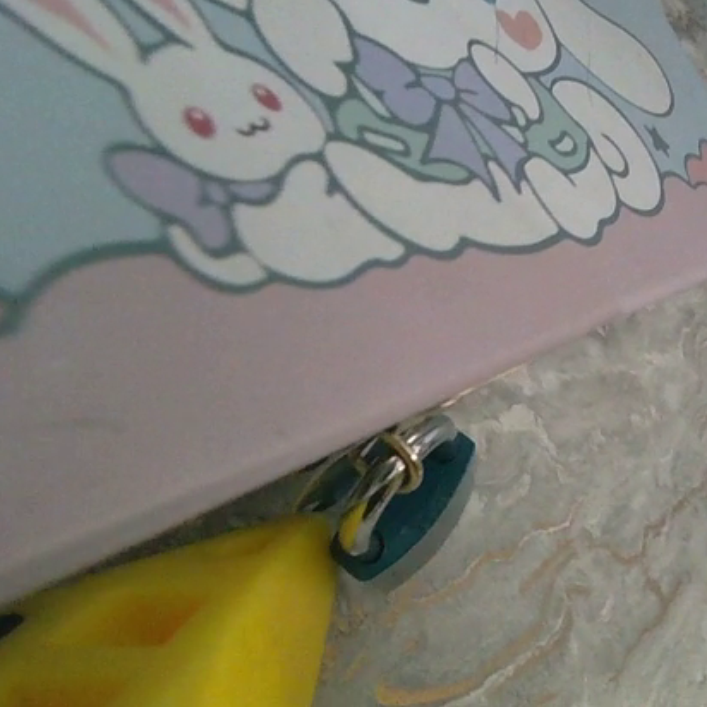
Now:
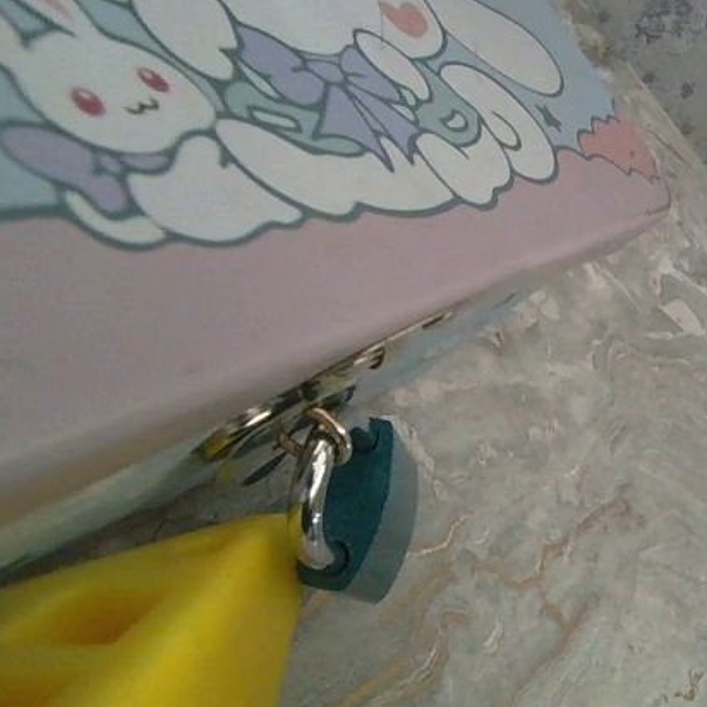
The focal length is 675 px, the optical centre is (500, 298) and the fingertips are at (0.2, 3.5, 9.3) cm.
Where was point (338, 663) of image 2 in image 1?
[491, 625]
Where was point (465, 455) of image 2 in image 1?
[580, 441]
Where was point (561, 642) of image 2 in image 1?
[661, 613]
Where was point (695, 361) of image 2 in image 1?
out of view
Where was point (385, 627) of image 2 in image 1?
[524, 595]
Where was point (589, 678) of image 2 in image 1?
[683, 646]
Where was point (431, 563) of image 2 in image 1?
[557, 540]
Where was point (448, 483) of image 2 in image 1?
[568, 467]
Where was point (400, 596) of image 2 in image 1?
[534, 568]
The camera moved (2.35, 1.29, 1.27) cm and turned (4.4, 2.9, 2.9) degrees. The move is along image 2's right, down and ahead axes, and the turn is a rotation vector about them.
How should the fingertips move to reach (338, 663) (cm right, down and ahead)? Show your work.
In image 1: (491, 625)
Lens distortion: small
Without the rotation = (491, 625) rotated by (-4.4, -2.9, -2.9) degrees = (474, 693)
Disparity in x = 474 - 338 = 136 px
Pixels from centre = 474 - 500 = -26 px
Depth = (focal length · move right - pixels from centre · move ahead) / disparity = (675 · 2.35 - (-26) · 1.27) / 136 = (1586.25 - (-33.02)) / 136 = 1619.27 / 136 = 11.9 cm
Right of the camera = (x - centre x) · depth / focal length = (338 - 500) · 11.9 / 675 = -2.9 cm
Down from the camera = (y - centre y) · depth / focal length = (663 - 298) · 11.9 / 675 = 6.4 cm
Offset = (right, down, depth) - fingertips = (-2.9, 6.4, 11.9) - (0.2, 3.5, 9.3) = (-3.1, 2.9, 2.6) cm
Between the fingers? no
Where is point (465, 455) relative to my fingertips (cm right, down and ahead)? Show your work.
In image 1: (580, 441)
Lens distortion: small
Without the rotation = (580, 441) rotated by (-4.4, -2.9, -2.9) degrees = (555, 492)
Disparity in x = 555 - 465 = 90 px
Pixels from centre = 555 - 500 = 55 px
Depth = (focal length · move right - pixels from centre · move ahead) / disparity = (675 · 2.35 - 55 · 1.27) / 90 = (1586.25 - 69.85) / 90 = 1516.4 / 90 = 16.8 cm
Right of the camera = (x - centre x) · depth / focal length = (465 - 500) · 16.8 / 675 = -0.9 cm
Down from the camera = (y - centre y) · depth / focal length = (455 - 298) · 16.8 / 675 = 3.9 cm
Offset = (right, down, depth) - fingertips = (-0.9, 3.9, 16.8) - (0.2, 3.5, 9.3) = (-1.1, 0.4, 7.5) cm
Between the fingers? no
